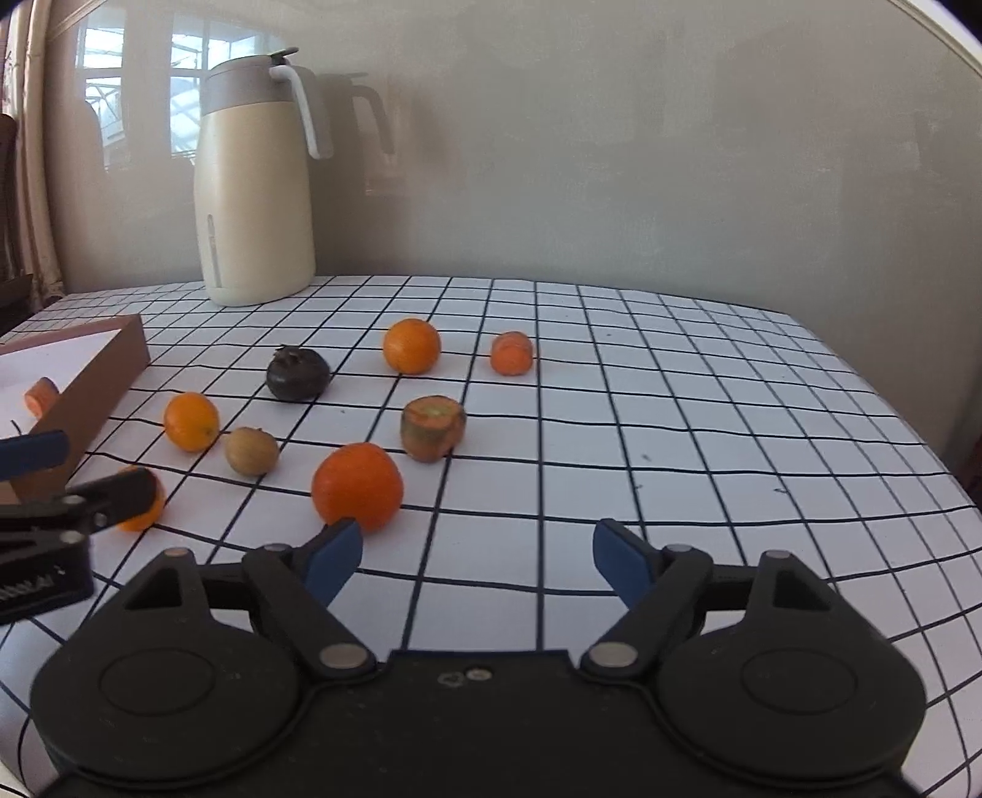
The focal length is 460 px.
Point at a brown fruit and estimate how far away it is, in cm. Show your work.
Location: (434, 422)
Edges: (430, 461), (435, 395)
Apparent span = sqrt((435 - 430)^2 + (461 - 395)^2) = 66 px
Actual span: about 3.5 cm
Depth = focal length * actual span / apparent span = 460 * 3.5 / 66 = 24.4 cm
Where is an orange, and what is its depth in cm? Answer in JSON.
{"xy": [359, 483], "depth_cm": 17.8}
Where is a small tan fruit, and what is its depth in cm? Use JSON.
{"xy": [250, 450], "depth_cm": 20.6}
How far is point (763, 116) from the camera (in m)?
0.38
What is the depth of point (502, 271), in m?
0.53
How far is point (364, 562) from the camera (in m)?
0.18
